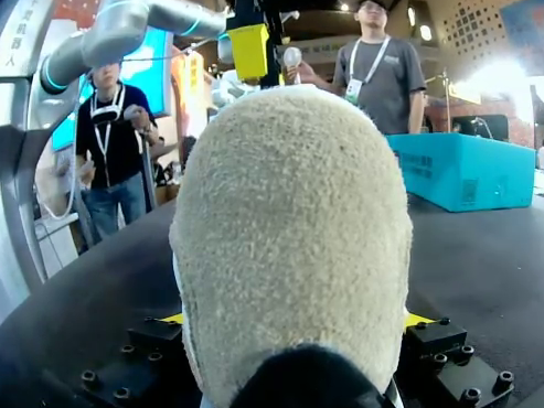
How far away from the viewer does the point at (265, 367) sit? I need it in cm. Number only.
4.5

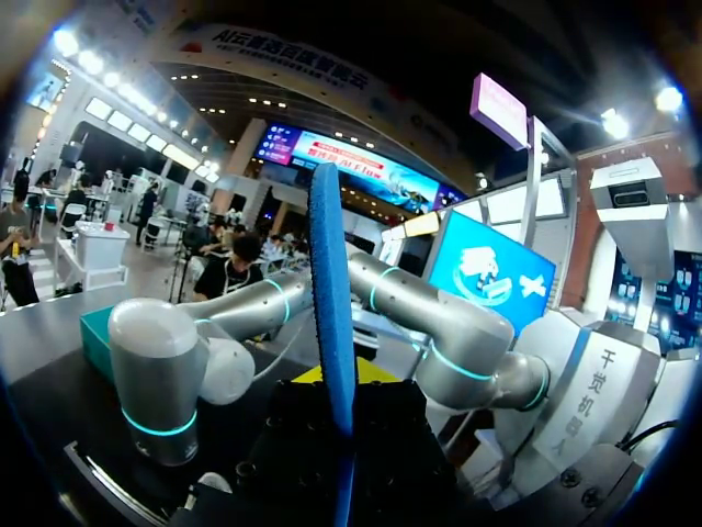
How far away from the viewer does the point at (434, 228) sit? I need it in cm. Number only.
535.5

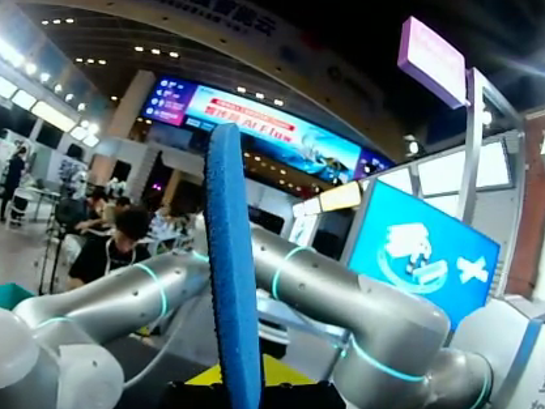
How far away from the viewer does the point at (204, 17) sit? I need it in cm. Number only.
457.0

